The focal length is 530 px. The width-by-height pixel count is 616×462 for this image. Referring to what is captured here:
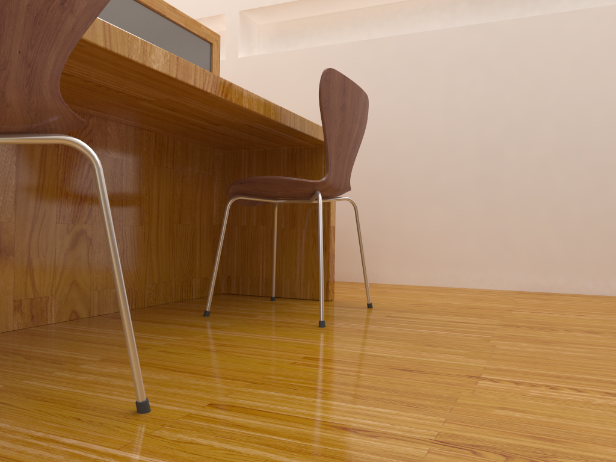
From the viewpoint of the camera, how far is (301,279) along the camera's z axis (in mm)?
1942

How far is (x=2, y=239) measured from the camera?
1241 millimetres

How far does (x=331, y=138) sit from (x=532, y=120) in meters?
1.28

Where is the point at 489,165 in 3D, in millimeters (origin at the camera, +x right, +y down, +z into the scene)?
(819, -295, 2409)

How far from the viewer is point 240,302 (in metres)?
1.84

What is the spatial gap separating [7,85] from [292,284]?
1457mm

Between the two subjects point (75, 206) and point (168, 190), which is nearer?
point (75, 206)

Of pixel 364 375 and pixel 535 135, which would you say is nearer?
pixel 364 375

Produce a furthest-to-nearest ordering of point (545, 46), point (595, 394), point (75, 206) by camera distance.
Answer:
point (545, 46)
point (75, 206)
point (595, 394)

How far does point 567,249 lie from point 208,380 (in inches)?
74.8

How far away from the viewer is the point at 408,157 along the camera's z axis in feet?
8.40

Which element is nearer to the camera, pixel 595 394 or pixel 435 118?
pixel 595 394

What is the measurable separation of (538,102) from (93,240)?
1.90 m

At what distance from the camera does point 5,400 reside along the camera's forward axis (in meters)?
0.75

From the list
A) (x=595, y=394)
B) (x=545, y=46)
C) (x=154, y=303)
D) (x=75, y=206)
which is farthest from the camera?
(x=545, y=46)

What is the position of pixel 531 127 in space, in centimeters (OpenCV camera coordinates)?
(98, -45, 234)

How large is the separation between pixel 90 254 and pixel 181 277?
16.3 inches

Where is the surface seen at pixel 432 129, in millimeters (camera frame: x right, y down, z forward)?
(588, -481, 2515)

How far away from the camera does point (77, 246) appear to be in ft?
4.72

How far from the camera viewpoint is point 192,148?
6.22ft

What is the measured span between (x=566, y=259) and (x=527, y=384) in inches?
62.7

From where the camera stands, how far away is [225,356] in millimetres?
1039

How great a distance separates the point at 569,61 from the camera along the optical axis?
2.28 m
